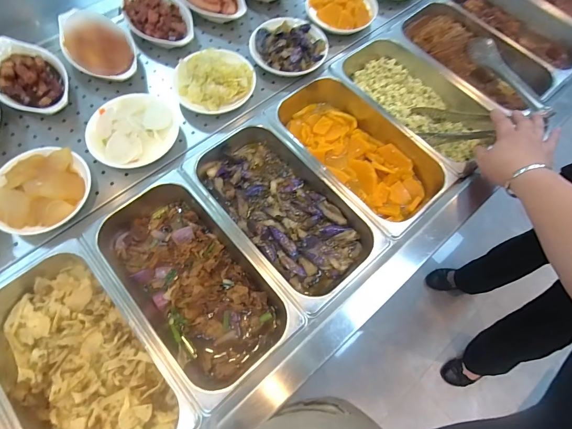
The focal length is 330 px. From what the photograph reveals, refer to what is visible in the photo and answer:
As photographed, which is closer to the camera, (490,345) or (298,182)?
(298,182)

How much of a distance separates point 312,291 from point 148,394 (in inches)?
10.51

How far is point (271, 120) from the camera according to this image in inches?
22.99

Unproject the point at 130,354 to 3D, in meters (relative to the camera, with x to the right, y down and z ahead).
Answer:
(-0.215, 0.194, 0.459)

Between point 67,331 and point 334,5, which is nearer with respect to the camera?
point 67,331

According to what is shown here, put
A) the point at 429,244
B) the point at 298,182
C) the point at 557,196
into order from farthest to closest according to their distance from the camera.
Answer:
the point at 298,182 > the point at 429,244 > the point at 557,196

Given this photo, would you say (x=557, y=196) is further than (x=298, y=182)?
No

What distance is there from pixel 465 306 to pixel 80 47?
155.0 centimetres

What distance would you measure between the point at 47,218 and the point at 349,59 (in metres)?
0.604

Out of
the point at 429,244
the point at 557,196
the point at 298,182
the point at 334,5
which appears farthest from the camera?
the point at 334,5

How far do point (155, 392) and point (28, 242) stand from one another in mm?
299

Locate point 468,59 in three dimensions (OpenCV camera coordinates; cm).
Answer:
(37.9, -32.2, 68.8)

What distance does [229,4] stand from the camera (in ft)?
2.218

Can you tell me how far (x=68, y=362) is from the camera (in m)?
0.441

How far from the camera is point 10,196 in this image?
482mm

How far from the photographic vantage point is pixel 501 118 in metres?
0.526

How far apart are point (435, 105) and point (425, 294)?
939 millimetres

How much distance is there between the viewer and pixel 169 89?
62.3 cm

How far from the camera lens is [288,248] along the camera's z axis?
0.529m

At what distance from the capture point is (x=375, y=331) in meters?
1.319

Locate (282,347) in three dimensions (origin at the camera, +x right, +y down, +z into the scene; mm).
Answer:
(-5, 181, 450)

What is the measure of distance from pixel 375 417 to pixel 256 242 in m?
1.074

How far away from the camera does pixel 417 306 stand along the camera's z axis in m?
1.354
